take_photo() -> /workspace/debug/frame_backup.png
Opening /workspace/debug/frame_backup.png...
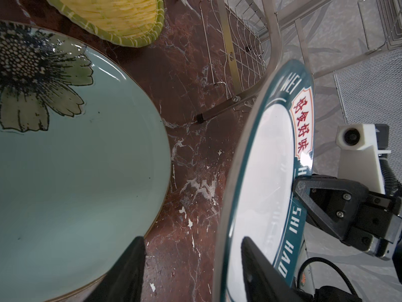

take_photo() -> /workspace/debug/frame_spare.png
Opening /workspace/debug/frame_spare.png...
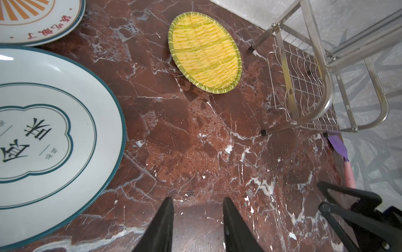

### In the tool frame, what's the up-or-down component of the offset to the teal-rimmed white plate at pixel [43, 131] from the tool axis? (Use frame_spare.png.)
Up: 0.5 cm

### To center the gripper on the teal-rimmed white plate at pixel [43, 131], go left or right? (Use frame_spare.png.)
Left

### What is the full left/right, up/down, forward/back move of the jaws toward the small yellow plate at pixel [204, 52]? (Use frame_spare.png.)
Right: 1.4 cm / up: 8.3 cm / forward: 28.9 cm

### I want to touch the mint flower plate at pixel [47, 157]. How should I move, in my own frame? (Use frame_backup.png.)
Left: 12.1 cm / up: 2.0 cm / forward: 6.3 cm

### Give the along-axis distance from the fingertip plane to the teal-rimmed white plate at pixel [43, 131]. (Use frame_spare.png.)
9.2 cm

